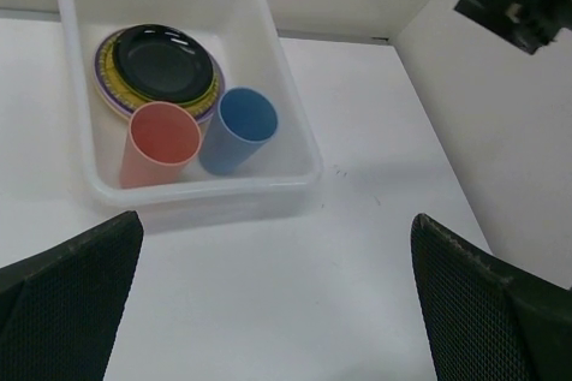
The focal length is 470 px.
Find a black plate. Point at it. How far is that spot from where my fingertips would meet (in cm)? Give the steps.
Where the fingertips would meet: pixel (272, 219), depth ≈ 14.9 cm
Black plate: pixel (162, 63), depth ≈ 71.2 cm
Ahead = object depth − fingertip depth = 71.2 − 14.9 = 56.3 cm
Right of the fingertips ≈ -18.9 cm
Down from the fingertips ≈ -17.3 cm
Straight-line distance = √(ahead² + right² + down²) = √(56.3² + (-18.9)² + (-17.3)²) = 61.9 cm
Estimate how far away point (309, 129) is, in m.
0.685
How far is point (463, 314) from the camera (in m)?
0.101
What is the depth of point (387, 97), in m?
1.002
